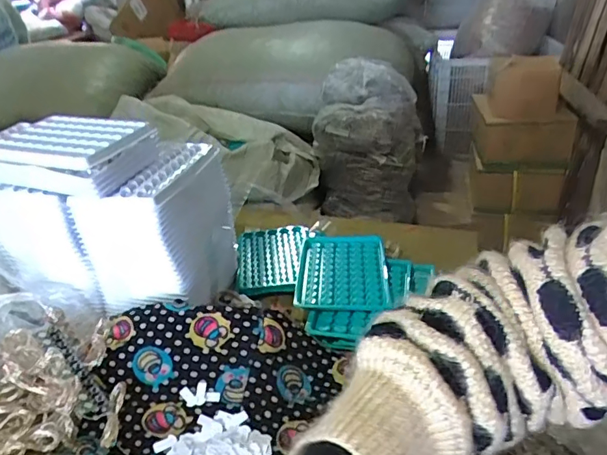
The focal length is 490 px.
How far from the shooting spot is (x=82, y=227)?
1.400 feet

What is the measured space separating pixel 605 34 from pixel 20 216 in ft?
8.590

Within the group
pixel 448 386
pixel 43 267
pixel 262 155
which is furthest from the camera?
pixel 262 155

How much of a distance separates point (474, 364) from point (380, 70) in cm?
168.7

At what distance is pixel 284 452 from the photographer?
0.363m

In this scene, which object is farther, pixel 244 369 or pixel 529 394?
pixel 244 369

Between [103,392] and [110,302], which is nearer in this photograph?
[103,392]

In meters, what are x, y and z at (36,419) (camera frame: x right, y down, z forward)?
(-0.211, 0.152, 0.384)

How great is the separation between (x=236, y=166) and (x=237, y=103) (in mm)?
833

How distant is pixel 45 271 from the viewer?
46.4 centimetres

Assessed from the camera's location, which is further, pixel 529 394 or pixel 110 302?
pixel 110 302

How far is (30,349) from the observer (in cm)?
40.7

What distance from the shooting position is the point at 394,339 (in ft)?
0.896

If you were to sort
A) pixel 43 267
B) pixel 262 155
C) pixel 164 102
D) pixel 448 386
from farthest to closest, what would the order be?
1. pixel 164 102
2. pixel 262 155
3. pixel 43 267
4. pixel 448 386

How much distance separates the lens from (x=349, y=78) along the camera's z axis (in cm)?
192.0

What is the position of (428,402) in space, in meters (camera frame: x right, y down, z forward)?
(0.064, 0.090, 0.251)

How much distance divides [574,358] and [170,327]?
0.965 feet

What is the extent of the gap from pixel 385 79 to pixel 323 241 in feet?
4.693

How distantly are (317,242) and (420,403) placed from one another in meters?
0.337

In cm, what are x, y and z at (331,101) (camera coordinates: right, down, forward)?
(11.0, -49.0, 188.7)

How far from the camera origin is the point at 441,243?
64.3cm

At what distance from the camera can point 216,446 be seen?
0.364m

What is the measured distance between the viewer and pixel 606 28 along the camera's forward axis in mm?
2268
